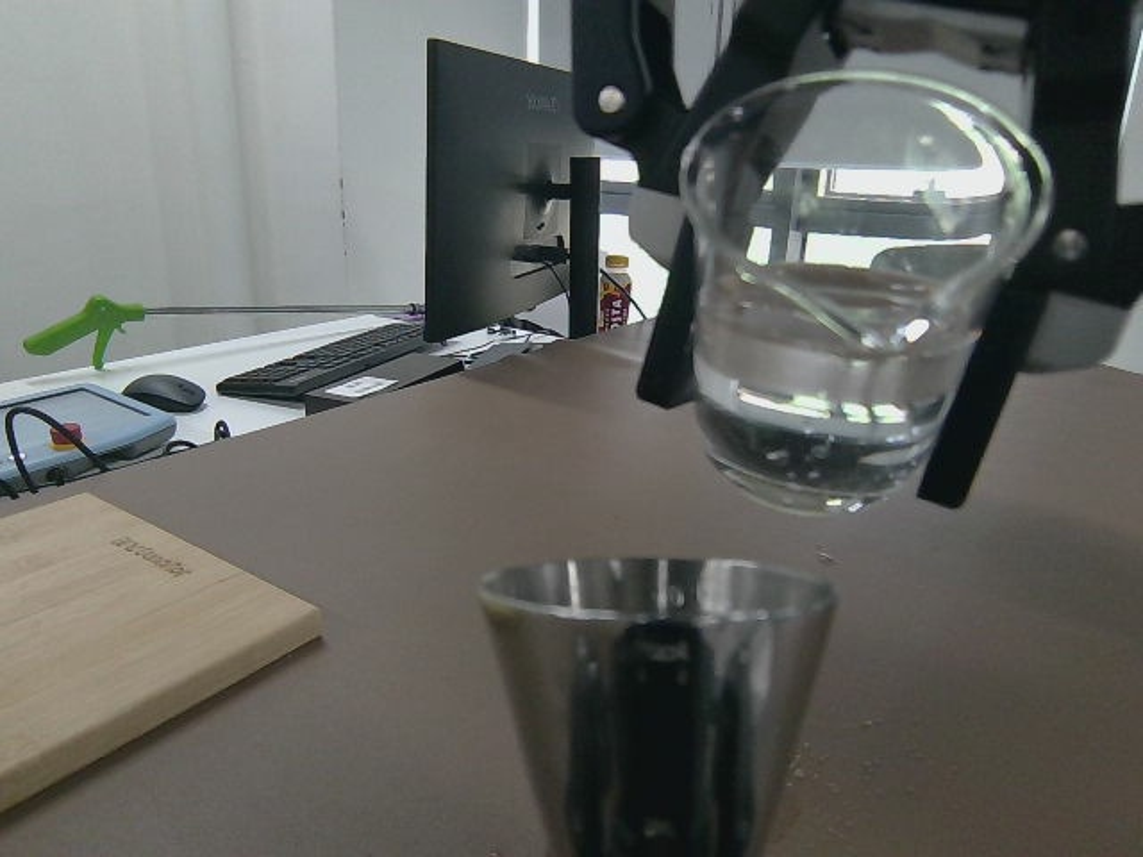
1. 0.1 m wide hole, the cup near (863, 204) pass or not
Yes.
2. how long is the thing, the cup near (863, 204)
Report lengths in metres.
0.067
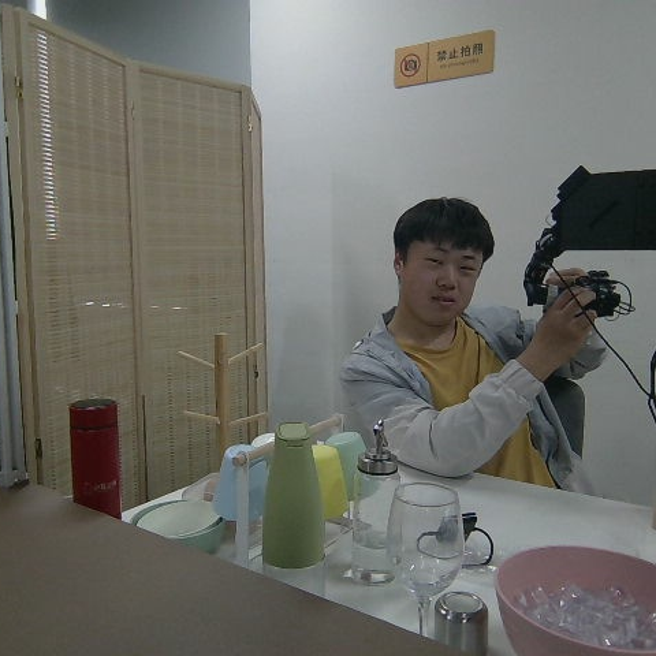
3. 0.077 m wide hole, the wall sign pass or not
No.
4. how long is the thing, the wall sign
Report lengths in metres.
0.383
